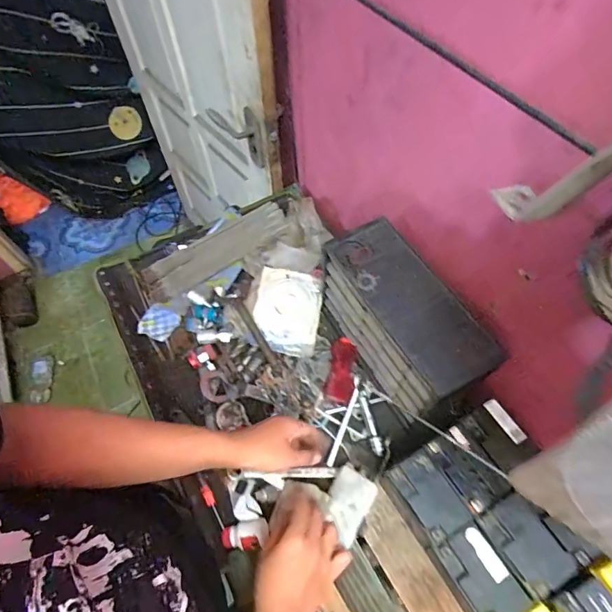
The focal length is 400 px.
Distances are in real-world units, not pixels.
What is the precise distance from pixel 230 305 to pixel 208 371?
0.14m

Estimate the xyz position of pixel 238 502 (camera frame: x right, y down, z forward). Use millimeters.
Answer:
(-110, 319, 645)

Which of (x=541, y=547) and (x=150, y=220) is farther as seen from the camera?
(x=150, y=220)

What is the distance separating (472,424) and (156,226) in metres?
1.81

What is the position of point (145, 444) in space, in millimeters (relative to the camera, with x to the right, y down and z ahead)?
(-185, 159, 453)

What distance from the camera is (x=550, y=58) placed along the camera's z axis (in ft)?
1.23

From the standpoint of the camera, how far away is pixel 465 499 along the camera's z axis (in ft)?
1.87

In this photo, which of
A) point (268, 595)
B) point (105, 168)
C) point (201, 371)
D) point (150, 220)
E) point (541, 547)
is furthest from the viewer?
point (150, 220)

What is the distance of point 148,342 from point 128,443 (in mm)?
362

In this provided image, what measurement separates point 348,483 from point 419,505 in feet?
0.39

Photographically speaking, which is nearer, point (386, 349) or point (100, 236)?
point (386, 349)

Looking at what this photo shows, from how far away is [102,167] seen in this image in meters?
1.77

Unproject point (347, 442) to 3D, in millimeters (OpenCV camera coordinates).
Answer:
(71, 234, 691)

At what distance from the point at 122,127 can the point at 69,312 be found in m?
0.81

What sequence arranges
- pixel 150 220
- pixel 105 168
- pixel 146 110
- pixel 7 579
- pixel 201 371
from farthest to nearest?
pixel 150 220 > pixel 105 168 > pixel 146 110 > pixel 201 371 > pixel 7 579

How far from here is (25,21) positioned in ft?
4.28

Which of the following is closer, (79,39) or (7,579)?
(7,579)

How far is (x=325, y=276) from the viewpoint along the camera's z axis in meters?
0.73

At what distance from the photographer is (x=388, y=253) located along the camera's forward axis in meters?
0.65

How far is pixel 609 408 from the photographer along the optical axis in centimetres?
25.8

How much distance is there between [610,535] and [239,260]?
0.74 m

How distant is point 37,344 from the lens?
1.61 m

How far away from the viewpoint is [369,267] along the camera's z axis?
64.9 cm
